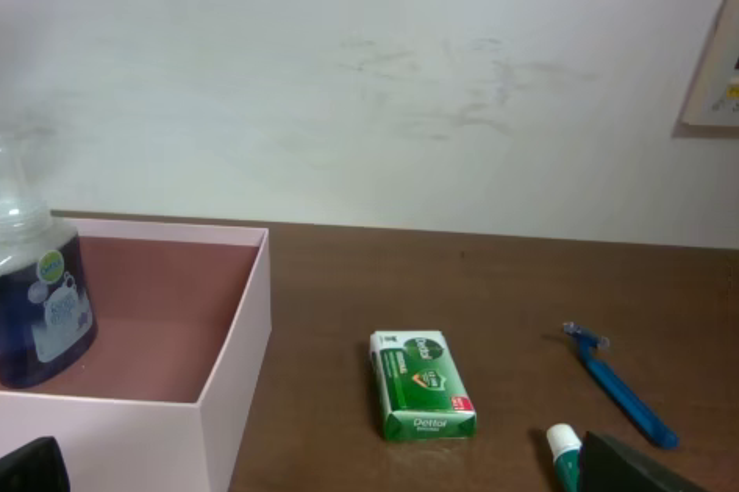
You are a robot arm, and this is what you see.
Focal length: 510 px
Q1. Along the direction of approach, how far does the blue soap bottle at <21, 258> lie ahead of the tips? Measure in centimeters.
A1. Still 22.2cm.

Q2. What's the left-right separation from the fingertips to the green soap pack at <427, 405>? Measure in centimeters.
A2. Best guess: 7.2cm to the right.

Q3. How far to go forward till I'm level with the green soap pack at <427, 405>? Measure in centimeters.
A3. 18.3cm more.

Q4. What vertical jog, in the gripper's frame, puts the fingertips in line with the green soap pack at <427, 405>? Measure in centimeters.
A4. The up/down offset of the green soap pack at <427, 405> from the tool axis, in gripper coordinates, is 13.1cm down.

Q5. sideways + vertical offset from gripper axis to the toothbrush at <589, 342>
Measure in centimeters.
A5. In the gripper's own frame, pointing the fingers straight at the toothbrush at <589, 342> calls for a shift of 22.3cm to the right and 14.3cm down.

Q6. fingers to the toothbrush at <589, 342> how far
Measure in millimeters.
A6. About 384mm.

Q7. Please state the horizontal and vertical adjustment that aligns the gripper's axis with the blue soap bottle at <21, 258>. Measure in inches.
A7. The gripper should go 7.2in to the left and 1.9in down.

